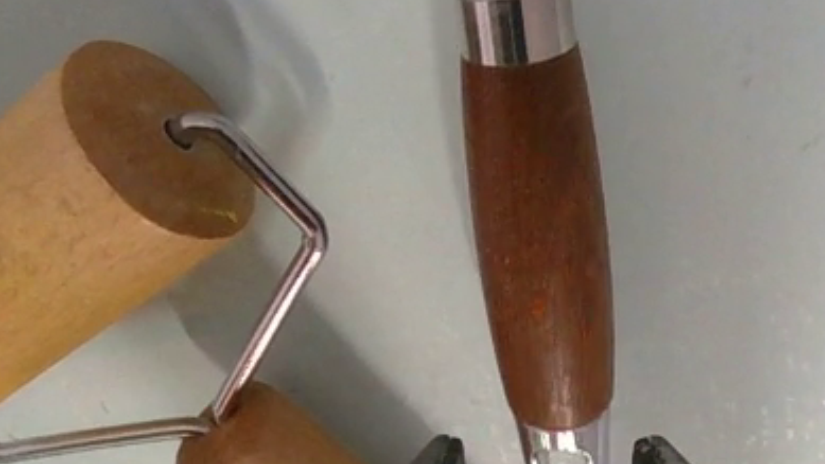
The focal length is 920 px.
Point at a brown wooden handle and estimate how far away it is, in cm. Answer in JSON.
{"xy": [527, 111], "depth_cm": 15.2}
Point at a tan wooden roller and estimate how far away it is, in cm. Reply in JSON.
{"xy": [77, 210], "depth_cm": 14.7}
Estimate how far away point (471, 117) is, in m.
0.158
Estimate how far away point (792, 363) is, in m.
0.212
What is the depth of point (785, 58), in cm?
16.7
